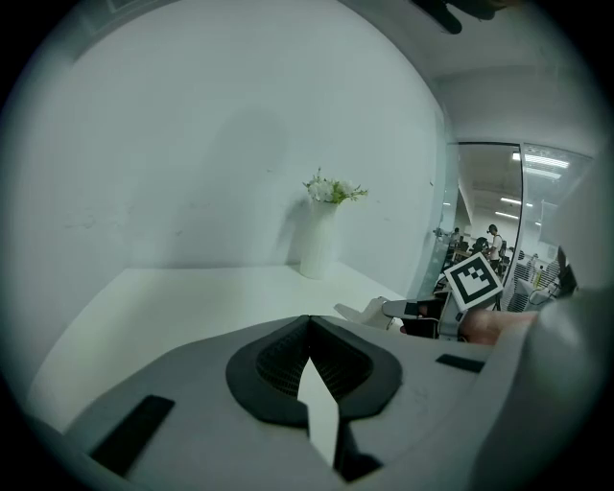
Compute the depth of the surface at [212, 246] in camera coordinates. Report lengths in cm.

39

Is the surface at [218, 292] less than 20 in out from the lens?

Yes

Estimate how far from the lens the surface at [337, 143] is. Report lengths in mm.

495

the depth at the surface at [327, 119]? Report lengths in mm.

447

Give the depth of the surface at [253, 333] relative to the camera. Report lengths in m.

0.08

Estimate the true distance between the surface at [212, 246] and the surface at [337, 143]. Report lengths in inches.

23

